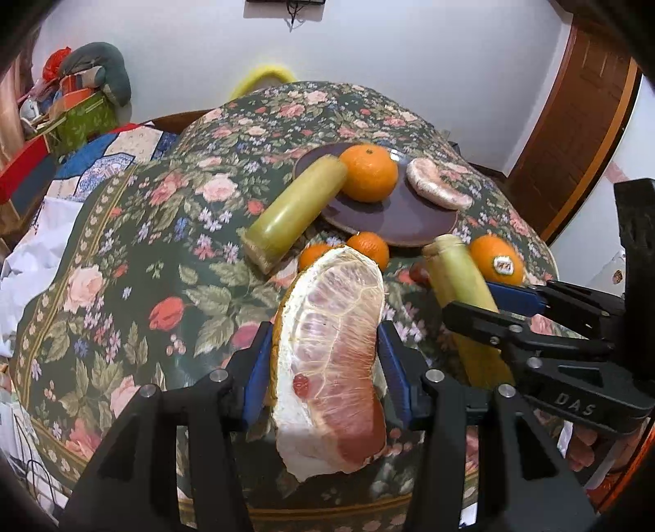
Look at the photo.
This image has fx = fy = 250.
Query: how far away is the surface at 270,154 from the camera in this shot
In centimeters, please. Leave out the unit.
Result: 34.0
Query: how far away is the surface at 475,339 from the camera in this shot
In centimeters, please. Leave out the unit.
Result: 11.4
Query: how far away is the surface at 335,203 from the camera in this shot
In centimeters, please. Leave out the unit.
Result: 25.7
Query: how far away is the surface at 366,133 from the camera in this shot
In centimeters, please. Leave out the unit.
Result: 48.4
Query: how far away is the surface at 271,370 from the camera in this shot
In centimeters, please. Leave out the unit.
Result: 9.6
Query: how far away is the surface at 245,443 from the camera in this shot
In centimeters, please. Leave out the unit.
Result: 10.5
